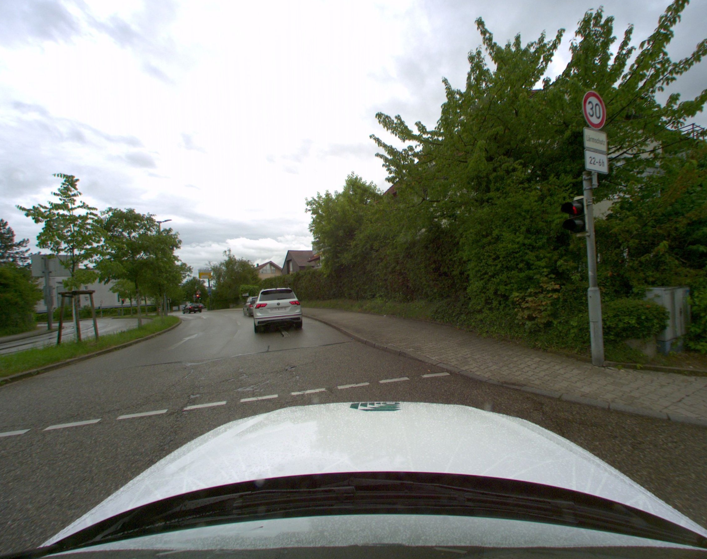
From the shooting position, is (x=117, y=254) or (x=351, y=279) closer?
(x=117, y=254)

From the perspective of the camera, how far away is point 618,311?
4729 millimetres

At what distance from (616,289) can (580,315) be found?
0.97 m

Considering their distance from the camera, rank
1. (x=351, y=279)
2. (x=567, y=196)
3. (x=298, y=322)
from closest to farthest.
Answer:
1. (x=567, y=196)
2. (x=298, y=322)
3. (x=351, y=279)

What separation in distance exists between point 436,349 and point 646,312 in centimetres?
353

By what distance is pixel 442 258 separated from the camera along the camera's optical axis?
30.5ft

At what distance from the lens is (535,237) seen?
6.58 meters

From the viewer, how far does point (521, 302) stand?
7.07 meters

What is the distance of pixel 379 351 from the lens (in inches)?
274

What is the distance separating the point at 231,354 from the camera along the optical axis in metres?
7.64

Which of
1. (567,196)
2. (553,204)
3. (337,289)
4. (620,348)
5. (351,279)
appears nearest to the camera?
(620,348)

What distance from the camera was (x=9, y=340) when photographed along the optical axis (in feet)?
66.0

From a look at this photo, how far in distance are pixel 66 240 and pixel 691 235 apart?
52.5 feet

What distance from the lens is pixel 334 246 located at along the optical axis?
1895cm

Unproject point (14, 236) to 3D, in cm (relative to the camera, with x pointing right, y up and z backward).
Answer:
(-4940, 617, -4774)

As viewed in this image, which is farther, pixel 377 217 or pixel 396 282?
pixel 396 282

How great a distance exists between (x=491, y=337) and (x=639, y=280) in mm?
2950

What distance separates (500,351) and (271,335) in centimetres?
740

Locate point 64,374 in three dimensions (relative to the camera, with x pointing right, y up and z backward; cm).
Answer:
(-593, -194, -659)

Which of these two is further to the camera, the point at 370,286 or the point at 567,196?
the point at 370,286

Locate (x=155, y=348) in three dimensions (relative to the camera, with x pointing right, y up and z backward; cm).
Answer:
(-599, -207, -956)

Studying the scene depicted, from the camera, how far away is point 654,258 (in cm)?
550

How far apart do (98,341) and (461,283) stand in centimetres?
1162
